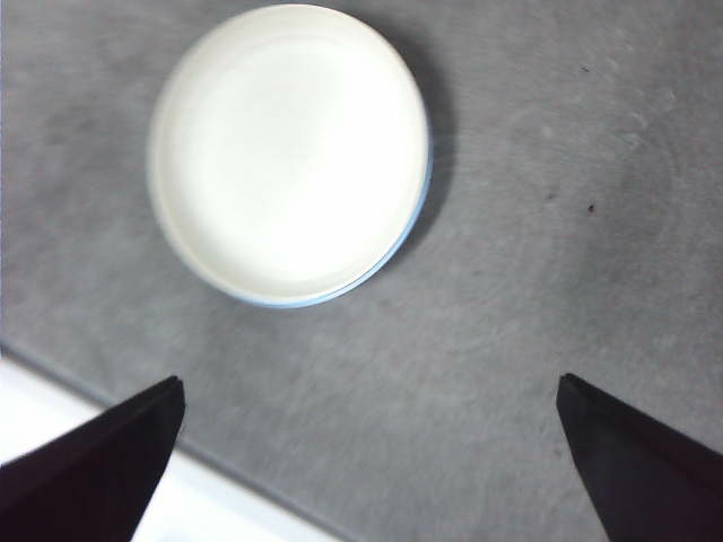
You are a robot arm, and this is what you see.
How far away does pixel x=53, y=95 sit from the point where this was shot? (Unit: inches) A rough figure will do. -> 19 inches
how far between pixel x=337, y=510 and the white plate at x=288, y=148
(Unit: inches) A rough figure will do. -> 10 inches
What is the depth value of the white plate at x=288, y=148? (Unit: inches) A rough figure will do. -> 15 inches
Along the viewing direction, how far away is pixel x=26, y=287? (Unit: inches) A rough figure will do. -> 18 inches
Figure out whether pixel x=453, y=435 or pixel x=602, y=421 is nearer the camera. -> Pixel x=602, y=421
